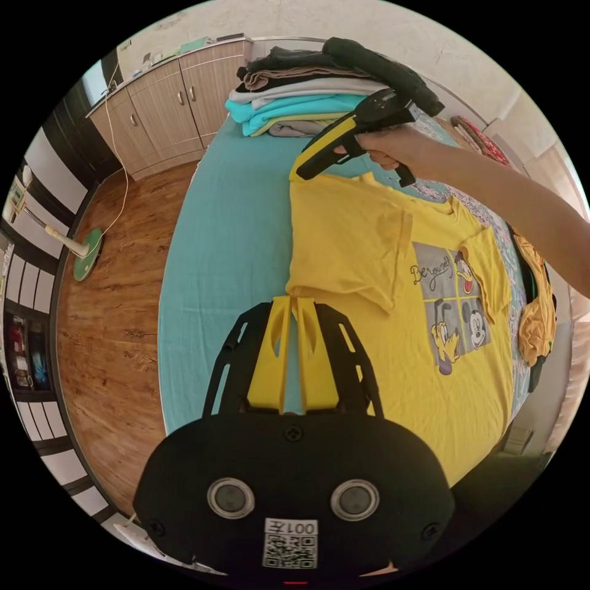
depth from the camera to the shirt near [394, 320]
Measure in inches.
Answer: Measured from the camera, the shirt near [394, 320] is 7.0 in away.
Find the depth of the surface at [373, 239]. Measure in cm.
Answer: The camera sees the surface at [373, 239] at a depth of 19.8 cm.
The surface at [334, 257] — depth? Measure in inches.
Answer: Looking through the camera, the surface at [334, 257] is about 7.5 in away.
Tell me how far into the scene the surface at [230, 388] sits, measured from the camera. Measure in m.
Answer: The camera is separated from the surface at [230, 388] by 0.064 m.
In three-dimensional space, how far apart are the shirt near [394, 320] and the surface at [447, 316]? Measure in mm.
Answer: The segment joining the shirt near [394, 320] and the surface at [447, 316] has a length of 101 mm.
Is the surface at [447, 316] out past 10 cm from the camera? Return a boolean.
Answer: True
